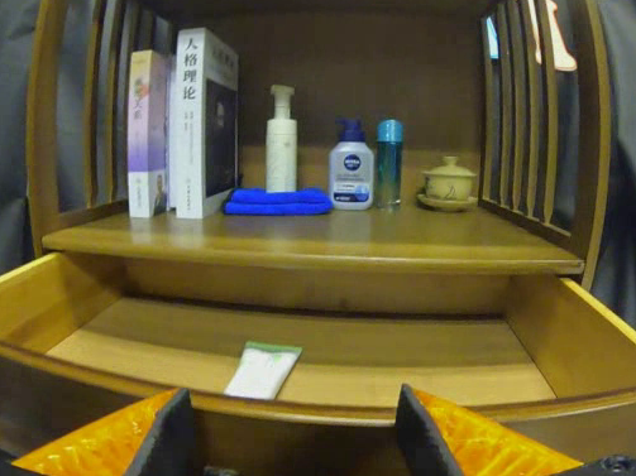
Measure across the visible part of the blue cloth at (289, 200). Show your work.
Physical size ≈ 12.9 cm
Edge pixels: (226, 200), (330, 200)
Size in the image = 330 - 226 = 104 px
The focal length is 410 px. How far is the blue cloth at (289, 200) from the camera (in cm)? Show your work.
Distance from the camera = focal length · physical size / size in the image = 410 · 12.9 / 104 = 50.9 cm
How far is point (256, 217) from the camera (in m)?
0.489
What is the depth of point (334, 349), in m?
0.389
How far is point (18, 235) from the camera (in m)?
0.792
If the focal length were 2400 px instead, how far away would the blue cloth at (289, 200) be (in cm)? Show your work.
Distance from the camera = focal length · physical size / size in the image = 2400 · 12.9 / 104 = 297.7 cm
